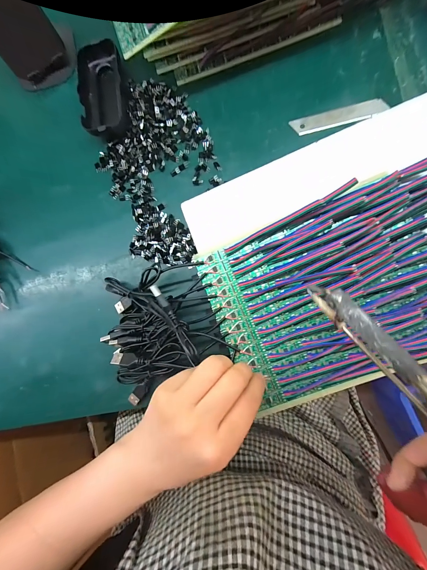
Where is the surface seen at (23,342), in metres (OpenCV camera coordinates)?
(-0.241, 0.073, 0.319)

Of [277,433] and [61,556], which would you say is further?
[277,433]

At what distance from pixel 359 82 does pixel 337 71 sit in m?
0.027

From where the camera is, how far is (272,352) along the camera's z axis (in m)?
0.237

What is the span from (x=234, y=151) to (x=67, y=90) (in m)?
0.256

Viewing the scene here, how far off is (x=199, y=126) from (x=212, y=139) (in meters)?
0.023

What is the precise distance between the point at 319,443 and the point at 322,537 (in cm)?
15.9

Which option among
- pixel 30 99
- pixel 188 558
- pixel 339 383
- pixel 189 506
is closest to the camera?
pixel 188 558

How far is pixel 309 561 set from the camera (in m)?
0.168

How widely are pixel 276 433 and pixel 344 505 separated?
92mm

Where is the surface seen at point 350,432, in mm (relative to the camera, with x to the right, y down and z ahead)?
(193, 209, 355)

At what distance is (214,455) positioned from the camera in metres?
0.157

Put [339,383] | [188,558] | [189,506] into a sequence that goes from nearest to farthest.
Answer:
1. [188,558]
2. [189,506]
3. [339,383]

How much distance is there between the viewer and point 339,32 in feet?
0.918

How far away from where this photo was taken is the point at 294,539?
177 millimetres

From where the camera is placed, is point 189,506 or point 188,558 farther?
point 189,506

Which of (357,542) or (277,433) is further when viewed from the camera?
(277,433)

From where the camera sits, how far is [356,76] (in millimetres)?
274

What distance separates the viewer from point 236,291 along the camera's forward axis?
246mm

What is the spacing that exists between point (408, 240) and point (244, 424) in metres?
0.203

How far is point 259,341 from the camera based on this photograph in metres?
0.239

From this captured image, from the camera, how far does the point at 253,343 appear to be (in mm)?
240

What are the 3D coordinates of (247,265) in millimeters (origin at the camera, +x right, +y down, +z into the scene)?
(33, -20, 246)
